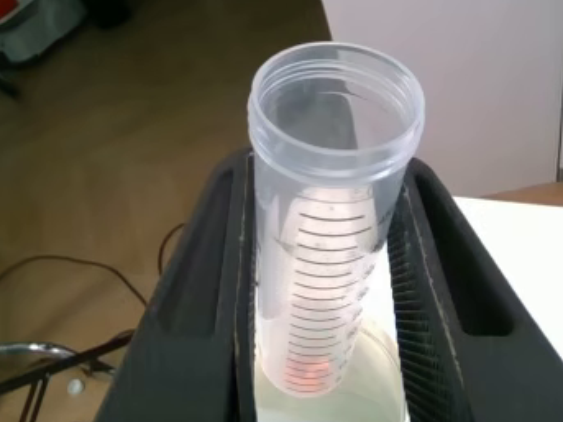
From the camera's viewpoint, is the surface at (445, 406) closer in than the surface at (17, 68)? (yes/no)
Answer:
yes
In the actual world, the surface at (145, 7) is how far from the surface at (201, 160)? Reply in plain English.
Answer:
Measured point to point, the surface at (145, 7) and the surface at (201, 160) are 144 cm apart.
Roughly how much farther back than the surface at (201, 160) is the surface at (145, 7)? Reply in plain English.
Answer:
The depth of the surface at (145, 7) exceeds that of the surface at (201, 160) by 102 cm.
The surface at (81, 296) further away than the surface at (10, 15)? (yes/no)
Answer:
no
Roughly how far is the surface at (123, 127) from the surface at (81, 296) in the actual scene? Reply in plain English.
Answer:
From the surface at (123, 127) to the surface at (81, 296) it is 76 cm.
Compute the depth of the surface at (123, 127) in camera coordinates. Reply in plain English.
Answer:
The distance from the camera to the surface at (123, 127) is 198 cm.
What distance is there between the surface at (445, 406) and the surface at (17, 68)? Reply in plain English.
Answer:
A straight line from the surface at (445, 406) to the surface at (17, 68) would be 305 cm long.
